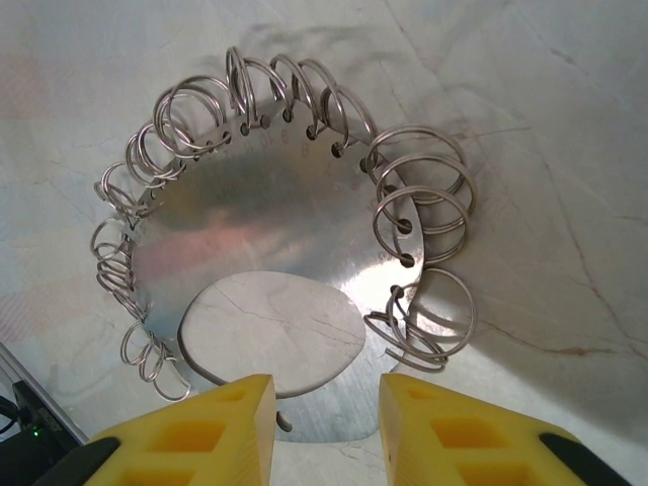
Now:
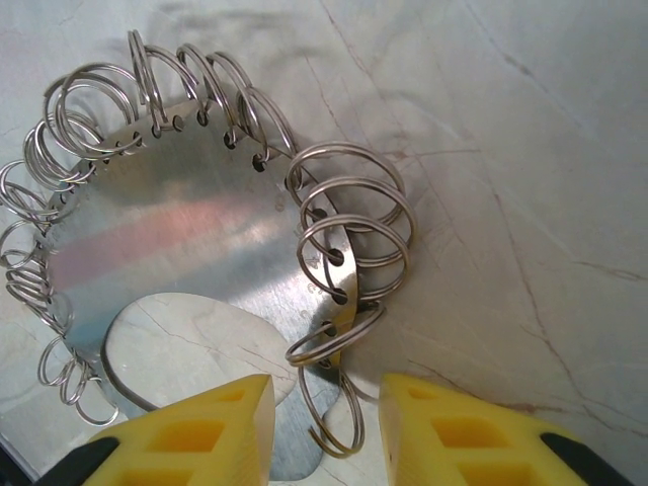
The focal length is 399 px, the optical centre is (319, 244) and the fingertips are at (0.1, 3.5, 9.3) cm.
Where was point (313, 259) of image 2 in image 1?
[384, 229]
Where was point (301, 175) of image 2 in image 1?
[376, 157]
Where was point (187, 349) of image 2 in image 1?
[260, 325]
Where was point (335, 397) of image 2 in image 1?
[401, 354]
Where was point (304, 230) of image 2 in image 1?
[377, 204]
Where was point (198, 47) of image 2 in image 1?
[291, 55]
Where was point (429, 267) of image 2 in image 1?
[487, 231]
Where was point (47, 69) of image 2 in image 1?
[145, 85]
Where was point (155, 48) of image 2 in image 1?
[252, 59]
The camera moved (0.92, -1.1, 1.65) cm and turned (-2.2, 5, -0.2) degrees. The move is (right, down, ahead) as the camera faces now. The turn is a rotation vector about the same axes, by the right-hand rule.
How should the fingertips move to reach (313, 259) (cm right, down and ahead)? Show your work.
Match in image 1: (384, 229)
Lens distortion: small
Without the rotation = (384, 229) rotated by (2.2, -5, 0.2) degrees = (349, 214)
Disparity in y = 214 - 259 = -45 px
Pixels from centre = 214 - 244 = -30 px
Depth = (focal length · move down - pixels from centre · move ahead) / disparity = (399 · (-1.1) - (-30) · 1.65) / (-45) = (-438.9 - (-49.5)) / (-45) = -389.4 / (-45) = 8.7 cm
Right of the camera = (x - centre x) · depth / focal length = (313 - 319) · 8.7 / 399 = -0.1 cm
Down from the camera = (y - centre y) · depth / focal length = (259 - 244) · 8.7 / 399 = 0.3 cm
Offset = (right, down, depth) - fingertips = (-0.1, 0.3, 8.7) - (0.1, 3.5, 9.3) = (-0.2, -3.2, -0.6) cm
Would closing now pinch that exact spot? no
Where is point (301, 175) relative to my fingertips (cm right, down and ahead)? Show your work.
Match in image 1: (376, 157)
Lens distortion: small
Without the rotation = (376, 157) rotated by (2.2, -5, 0.2) degrees = (342, 142)
Disparity in x = 342 - 301 = 41 px
Pixels from centre = 342 - 319 = 23 px
Depth = (focal length · move right - pixels from centre · move ahead) / disparity = (399 · 0.92 - 23 · 1.65) / 41 = (367.08 - 37.95) / 41 = 329.13 / 41 = 8.0 cm
Right of the camera = (x - centre x) · depth / focal length = (301 - 319) · 8.0 / 399 = -0.4 cm
Down from the camera = (y - centre y) · depth / focal length = (175 - 244) · 8.0 / 399 = -1.4 cm
Offset = (right, down, depth) - fingertips = (-0.4, -1.4, 8.0) - (0.1, 3.5, 9.3) = (-0.5, -4.9, -1.3) cm
Would closing now pinch that exact spot? no
